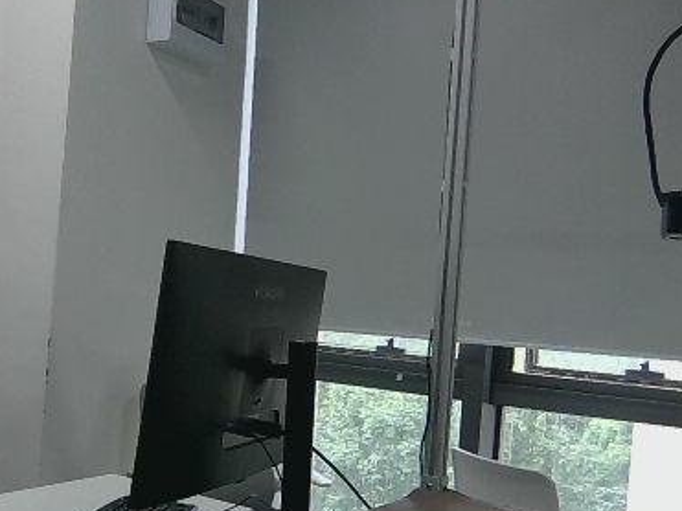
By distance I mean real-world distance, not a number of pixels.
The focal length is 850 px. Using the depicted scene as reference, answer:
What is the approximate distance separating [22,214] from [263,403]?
1.382 m

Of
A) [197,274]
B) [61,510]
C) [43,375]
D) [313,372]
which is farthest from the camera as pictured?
[43,375]

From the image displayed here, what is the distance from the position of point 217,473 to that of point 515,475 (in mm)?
1099

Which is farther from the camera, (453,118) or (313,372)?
(453,118)

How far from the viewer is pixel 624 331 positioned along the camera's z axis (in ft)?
8.099

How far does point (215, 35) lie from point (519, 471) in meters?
1.696

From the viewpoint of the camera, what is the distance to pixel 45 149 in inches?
90.69

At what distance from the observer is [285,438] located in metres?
1.161

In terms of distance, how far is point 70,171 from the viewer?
2.309 m

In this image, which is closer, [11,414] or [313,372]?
[313,372]

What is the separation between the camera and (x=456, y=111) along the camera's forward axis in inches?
55.33

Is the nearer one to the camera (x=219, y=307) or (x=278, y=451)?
(x=219, y=307)

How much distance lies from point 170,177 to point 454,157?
1482 mm

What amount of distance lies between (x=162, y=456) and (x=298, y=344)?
0.886 ft

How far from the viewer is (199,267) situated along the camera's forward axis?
101.8cm

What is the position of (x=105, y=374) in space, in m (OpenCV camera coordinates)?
(-0.688, 0.347, 2.434)

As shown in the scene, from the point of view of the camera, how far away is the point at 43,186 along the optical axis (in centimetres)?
229.5

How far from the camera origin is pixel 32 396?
224.1 centimetres

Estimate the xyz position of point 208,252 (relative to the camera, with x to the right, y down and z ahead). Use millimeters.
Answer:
(-163, -4, 1041)

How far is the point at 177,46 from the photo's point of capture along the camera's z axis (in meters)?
2.676

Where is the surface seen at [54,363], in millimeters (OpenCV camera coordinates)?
(-781, 293, 2253)

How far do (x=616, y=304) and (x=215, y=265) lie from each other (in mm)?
1704

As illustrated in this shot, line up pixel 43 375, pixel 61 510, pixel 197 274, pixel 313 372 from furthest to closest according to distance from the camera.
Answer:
pixel 43 375
pixel 61 510
pixel 313 372
pixel 197 274
